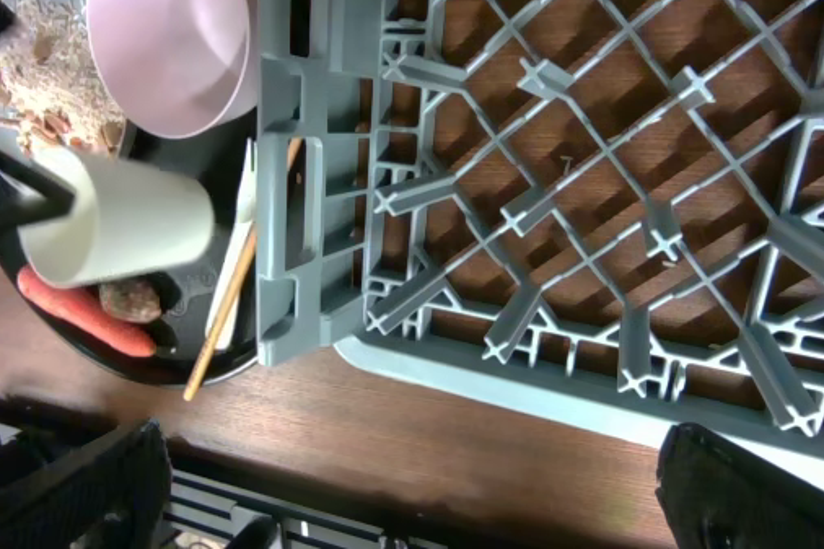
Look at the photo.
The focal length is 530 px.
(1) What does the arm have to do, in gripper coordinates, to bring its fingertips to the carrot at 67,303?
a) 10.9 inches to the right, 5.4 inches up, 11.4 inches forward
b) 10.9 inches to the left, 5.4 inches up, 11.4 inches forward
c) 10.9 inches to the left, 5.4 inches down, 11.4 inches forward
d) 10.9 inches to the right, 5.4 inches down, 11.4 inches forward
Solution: c) 10.9 inches to the left, 5.4 inches down, 11.4 inches forward
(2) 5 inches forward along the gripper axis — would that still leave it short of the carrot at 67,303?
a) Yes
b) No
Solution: a) Yes
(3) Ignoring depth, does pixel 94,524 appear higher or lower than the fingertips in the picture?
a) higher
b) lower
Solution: b) lower
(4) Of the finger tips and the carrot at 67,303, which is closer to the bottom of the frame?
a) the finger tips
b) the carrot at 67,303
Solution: a) the finger tips
